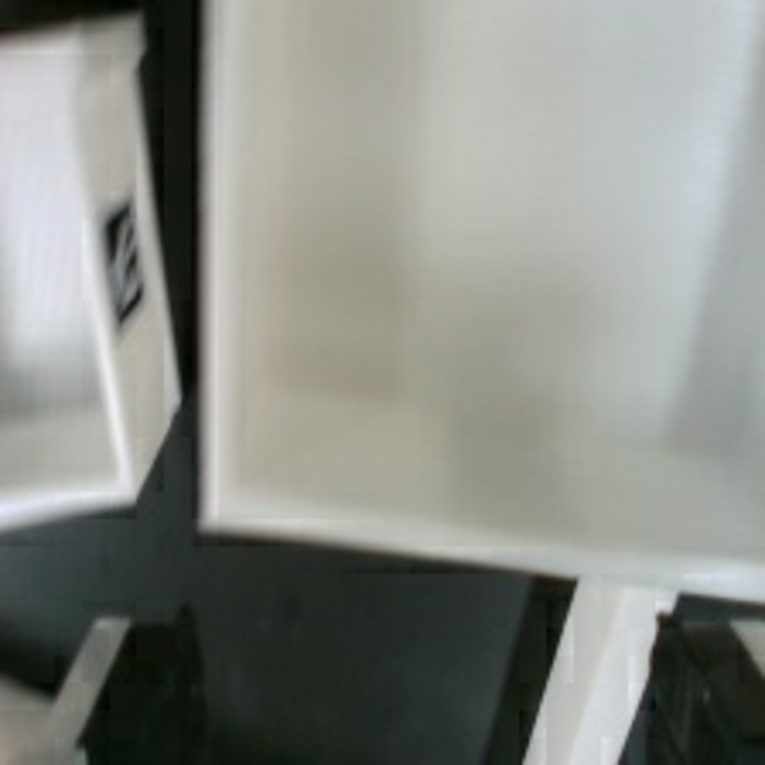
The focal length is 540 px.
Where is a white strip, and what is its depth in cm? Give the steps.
Location: (616, 667)
Edges: (555, 663), (639, 691)
Size in the image = sqrt((639 - 555)**2 + (691 - 663)**2) = 89 px
Actual size ~ 3.8 cm
Depth = focal length * actual size / size in the image = 540 * 3.8 / 89 = 23.1 cm
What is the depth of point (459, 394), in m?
0.224
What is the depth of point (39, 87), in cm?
19.7
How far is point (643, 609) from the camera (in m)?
0.214
